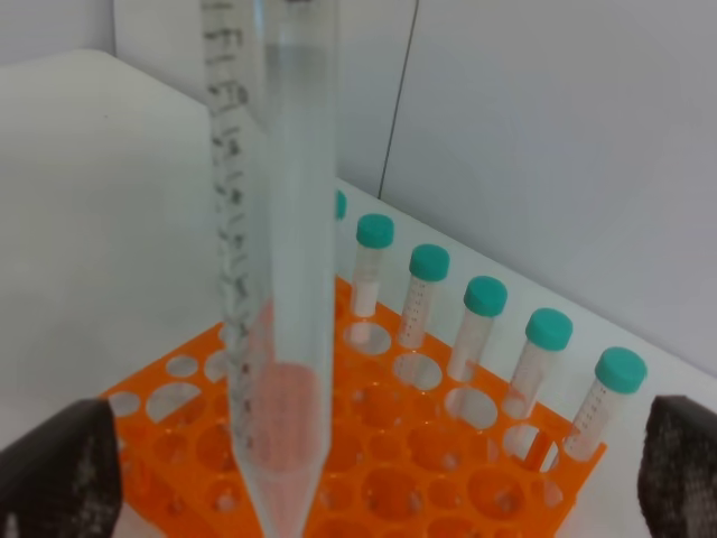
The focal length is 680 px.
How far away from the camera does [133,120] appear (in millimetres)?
642

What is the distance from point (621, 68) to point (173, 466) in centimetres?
36.1

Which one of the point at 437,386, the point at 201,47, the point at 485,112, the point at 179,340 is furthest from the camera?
the point at 201,47

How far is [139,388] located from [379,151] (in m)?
0.339

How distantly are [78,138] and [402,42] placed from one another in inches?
11.53

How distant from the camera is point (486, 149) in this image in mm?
532

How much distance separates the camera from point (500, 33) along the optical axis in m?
0.485

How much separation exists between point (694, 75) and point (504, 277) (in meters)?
0.201

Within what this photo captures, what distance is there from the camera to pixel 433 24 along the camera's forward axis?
1.689 ft

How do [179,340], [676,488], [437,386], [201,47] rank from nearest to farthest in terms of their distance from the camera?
1. [676,488]
2. [437,386]
3. [179,340]
4. [201,47]

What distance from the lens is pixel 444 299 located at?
0.519 m

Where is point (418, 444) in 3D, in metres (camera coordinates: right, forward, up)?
(0.030, 0.350, -0.089)

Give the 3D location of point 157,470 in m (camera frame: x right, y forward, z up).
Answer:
(-0.091, 0.307, -0.090)

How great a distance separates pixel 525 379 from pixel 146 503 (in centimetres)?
19.3

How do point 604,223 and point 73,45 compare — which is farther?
point 73,45

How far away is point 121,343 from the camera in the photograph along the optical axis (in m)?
0.429

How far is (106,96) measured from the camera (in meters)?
0.667

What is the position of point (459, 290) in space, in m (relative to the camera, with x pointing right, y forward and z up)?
(0.077, 0.531, -0.017)

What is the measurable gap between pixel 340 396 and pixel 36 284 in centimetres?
22.9

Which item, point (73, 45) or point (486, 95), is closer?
point (486, 95)

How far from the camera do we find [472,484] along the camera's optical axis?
336 mm

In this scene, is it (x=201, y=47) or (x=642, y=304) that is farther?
(x=201, y=47)

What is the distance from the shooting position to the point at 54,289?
45.4 cm
